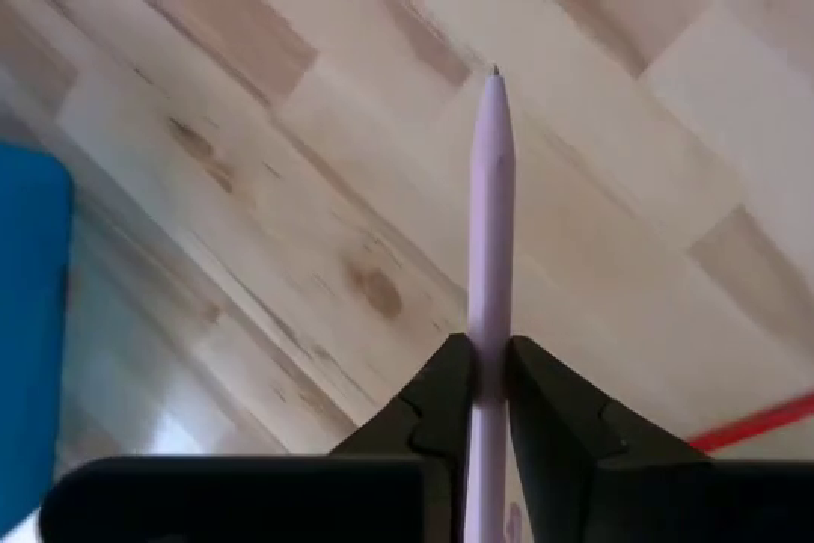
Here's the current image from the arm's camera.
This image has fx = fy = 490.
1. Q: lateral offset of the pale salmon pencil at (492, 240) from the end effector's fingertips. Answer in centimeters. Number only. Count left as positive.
0.2
